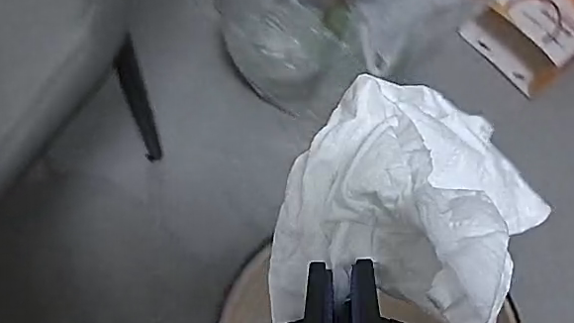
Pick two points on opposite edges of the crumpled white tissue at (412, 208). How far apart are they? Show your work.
True size ≈ 5.5 cm
Endpoints: (405, 298), (424, 85)
Size in pixels = sqrt((424 - 405)^2 + (298 - 85)^2) = 214 px
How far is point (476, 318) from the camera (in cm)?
12.8
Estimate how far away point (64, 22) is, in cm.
50.5
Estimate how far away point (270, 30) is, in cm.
88.9
